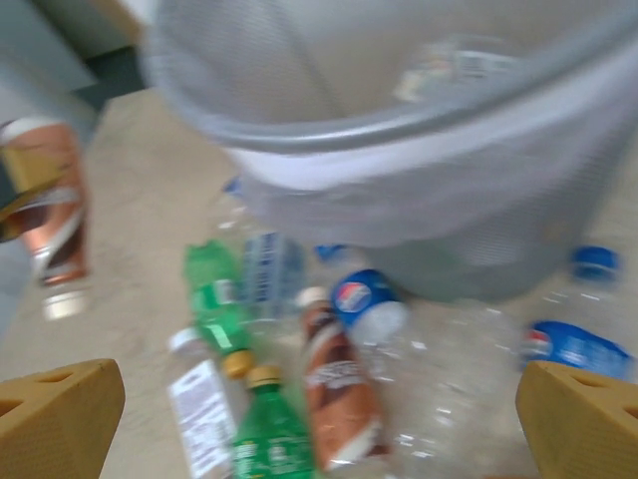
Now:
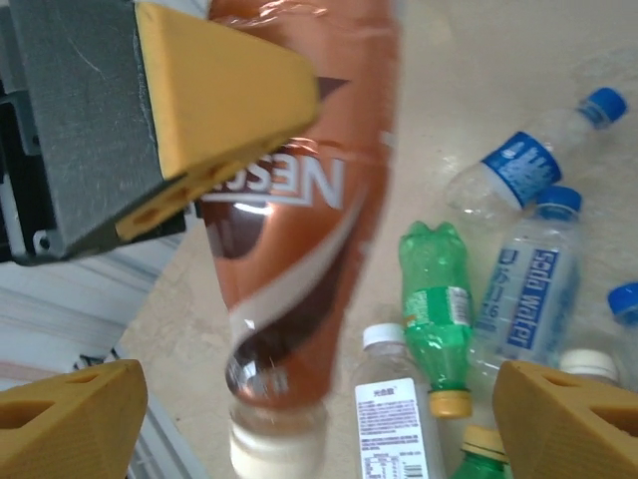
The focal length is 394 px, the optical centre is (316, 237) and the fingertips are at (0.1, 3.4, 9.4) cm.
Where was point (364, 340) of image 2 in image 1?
[168, 348]
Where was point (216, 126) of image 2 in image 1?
out of view
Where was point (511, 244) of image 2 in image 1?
[248, 237]
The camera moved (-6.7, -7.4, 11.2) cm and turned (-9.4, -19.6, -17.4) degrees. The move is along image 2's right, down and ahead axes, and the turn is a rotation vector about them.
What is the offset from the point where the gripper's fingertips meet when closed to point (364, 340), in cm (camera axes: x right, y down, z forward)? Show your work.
Match in image 1: (168, 348)
Lens distortion: small
Without the rotation = (168, 348) rotated by (9.4, 19.6, 17.4) degrees = (295, 251)
Shift in y = 251 - 340 = -89 px
Pixels from centre = 251 - 237 = 14 px
Depth = (focal length * move down - pixels from centre * move ahead) / shift = (394 * (-7.4) - 14 * 11.2) / (-89) = (-2915.6 - 156.8) / (-89) = -3072.4 / (-89) = 34.5 cm
Right of the camera = (x - centre x) * depth / focal length = (364 - 316) * 34.5 / 394 = 4.2 cm
Down from the camera = (y - centre y) * depth / focal length = (340 - 237) * 34.5 / 394 = 9.0 cm
Offset = (right, down, depth) - fingertips = (4.2, 9.0, 34.5) - (0.1, 3.4, 9.4) = (4.1, 5.6, 25.1) cm
Is that point where the fingertips would close? no
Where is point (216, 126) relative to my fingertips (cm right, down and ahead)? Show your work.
Match in image 1: out of view, so can't triangulate
Estimated depth ~ 8.5 cm
Right of the camera = (x - centre x) * depth / focal length = (216 - 316) * 8.5 / 394 = -2.2 cm
Down from the camera = (y - centre y) * depth / focal length = (126 - 237) * 8.5 / 394 = -2.4 cm
Offset = (right, down, depth) - fingertips = (-2.2, -2.4, 8.5) - (0.1, 3.4, 9.4) = (-2.3, -5.8, -0.9) cm
Is that point where the fingertips would close? no
